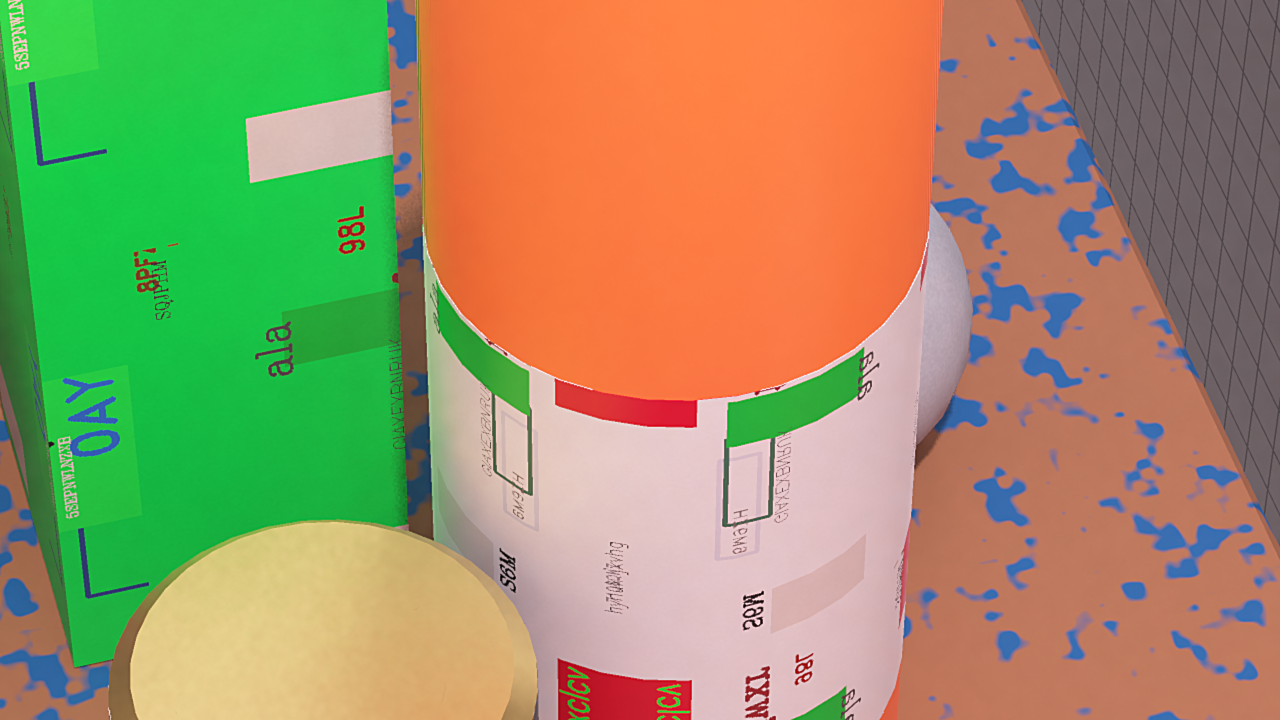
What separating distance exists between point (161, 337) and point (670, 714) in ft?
0.400

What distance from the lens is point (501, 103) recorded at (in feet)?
2.841

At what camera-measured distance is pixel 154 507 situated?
3.390 ft

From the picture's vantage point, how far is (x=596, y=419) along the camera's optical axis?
0.909 m

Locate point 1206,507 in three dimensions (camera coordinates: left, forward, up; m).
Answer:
(-0.115, 1.092, -0.030)

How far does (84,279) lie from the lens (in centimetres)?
98.3

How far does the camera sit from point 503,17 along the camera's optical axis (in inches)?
33.53

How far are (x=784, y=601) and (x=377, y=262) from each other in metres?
0.110

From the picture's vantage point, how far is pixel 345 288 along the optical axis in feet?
3.295

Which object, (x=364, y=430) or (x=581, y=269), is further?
(x=364, y=430)

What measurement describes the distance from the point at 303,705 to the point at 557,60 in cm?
13.2

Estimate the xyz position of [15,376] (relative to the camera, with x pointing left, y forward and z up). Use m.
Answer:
(0.123, 1.055, -0.003)

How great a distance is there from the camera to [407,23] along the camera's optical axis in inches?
46.71

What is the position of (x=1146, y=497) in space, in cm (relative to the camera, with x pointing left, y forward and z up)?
(-10.3, 109.4, -2.8)

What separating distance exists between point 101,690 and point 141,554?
33mm

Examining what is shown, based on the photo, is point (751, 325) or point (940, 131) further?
point (940, 131)

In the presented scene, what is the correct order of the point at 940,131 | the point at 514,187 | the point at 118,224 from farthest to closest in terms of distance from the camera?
1. the point at 940,131
2. the point at 118,224
3. the point at 514,187

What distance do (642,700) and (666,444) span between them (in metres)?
0.069

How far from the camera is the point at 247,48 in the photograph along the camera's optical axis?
0.952m

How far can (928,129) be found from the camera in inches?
35.35

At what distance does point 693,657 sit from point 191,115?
0.434 feet

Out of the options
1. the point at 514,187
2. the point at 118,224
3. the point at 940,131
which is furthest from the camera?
the point at 940,131
